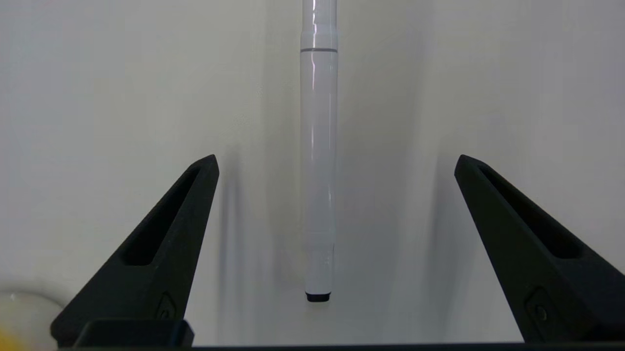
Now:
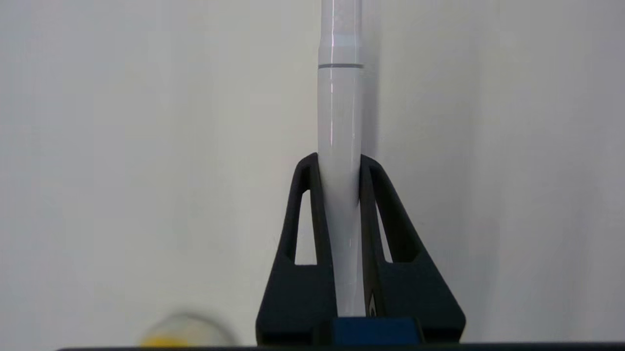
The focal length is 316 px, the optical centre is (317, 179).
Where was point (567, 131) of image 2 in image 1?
[469, 53]
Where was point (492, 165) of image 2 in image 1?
[391, 91]
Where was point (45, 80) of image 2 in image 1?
out of view
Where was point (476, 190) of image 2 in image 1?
[373, 122]
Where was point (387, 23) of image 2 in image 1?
out of view
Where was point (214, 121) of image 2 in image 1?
[29, 24]
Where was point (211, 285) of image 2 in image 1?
[54, 250]
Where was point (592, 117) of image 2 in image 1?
[494, 37]
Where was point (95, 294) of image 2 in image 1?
out of view
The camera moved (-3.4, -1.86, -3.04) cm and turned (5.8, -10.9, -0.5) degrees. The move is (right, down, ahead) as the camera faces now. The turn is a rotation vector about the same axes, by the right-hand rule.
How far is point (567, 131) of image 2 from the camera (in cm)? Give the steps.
Match in image 1: (469, 53)
Lens distortion: small
Without the rotation = (469, 53) rotated by (-5.8, 10.9, 0.5) degrees = (545, 78)
Disparity in y = 78 − 131 = -53 px
Pixels from centre = 78 − 179 = -101 px
Depth = (focal length × move down − pixels from centre × move ahead) ÷ disparity = (316 × (-1.86) − (-101) × (-3.04)) ÷ (-53) = (-587.76 − 307.04) ÷ (-53) = -894.8 ÷ (-53) = 16.9 cm
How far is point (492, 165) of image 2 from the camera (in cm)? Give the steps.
Match in image 1: (391, 91)
Lens distortion: small
Without the rotation = (391, 91) rotated by (-5.8, 10.9, 0.5) degrees = (456, 121)
Disparity in y = 121 − 165 = -44 px
Pixels from centre = 121 − 179 = -58 px
Depth = (focal length × move down − pixels from centre × move ahead) ÷ disparity = (316 × (-1.86) − (-58) × (-3.04)) ÷ (-44) = (-587.76 − 176.32) ÷ (-44) = -764.08 ÷ (-44) = 17.4 cm
